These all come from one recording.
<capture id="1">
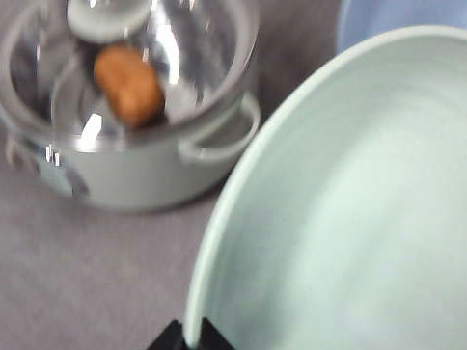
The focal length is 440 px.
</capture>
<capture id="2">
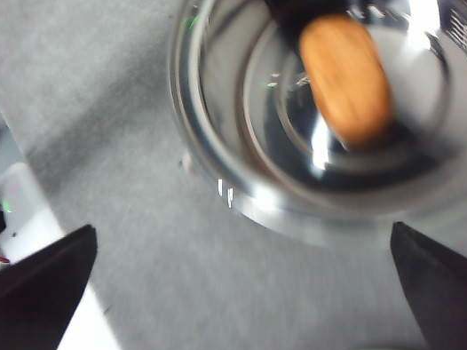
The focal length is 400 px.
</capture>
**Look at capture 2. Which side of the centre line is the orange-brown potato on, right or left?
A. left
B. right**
B

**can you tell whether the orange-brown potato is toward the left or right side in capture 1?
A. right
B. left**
B

